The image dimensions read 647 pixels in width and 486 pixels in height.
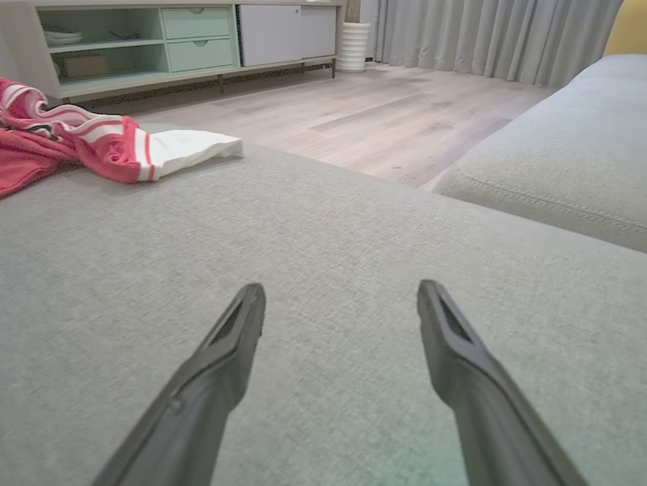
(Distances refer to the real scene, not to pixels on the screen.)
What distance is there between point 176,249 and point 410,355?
0.155 meters

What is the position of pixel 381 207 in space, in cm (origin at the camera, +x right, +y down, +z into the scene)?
(4.6, -2.8, 29.8)

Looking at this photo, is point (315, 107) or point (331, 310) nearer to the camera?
point (331, 310)

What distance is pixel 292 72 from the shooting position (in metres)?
3.120

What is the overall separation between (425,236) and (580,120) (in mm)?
541

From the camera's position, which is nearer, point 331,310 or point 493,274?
point 331,310

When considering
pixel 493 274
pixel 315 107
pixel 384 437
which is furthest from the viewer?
pixel 315 107

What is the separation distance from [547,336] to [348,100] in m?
2.365

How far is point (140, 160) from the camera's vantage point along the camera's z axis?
1.081 feet

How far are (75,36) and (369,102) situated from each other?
1515 mm

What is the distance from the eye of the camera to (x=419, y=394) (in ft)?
0.478

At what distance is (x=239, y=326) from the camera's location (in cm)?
9.1

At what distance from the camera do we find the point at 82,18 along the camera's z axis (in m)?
1.800

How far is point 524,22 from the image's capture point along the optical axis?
2959mm

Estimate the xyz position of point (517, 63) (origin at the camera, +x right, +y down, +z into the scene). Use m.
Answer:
(1.596, -1.476, 3.090)

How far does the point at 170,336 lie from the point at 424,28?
394.0 centimetres

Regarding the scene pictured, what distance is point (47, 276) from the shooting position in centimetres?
21.6

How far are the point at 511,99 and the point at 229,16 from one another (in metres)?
1.817

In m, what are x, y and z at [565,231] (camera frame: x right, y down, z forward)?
(0.184, -0.009, 0.279)

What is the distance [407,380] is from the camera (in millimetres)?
151

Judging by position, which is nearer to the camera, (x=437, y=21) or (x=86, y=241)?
(x=86, y=241)

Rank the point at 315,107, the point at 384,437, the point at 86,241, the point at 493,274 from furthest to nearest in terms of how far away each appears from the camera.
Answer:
the point at 315,107, the point at 86,241, the point at 493,274, the point at 384,437

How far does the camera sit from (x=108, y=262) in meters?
0.225
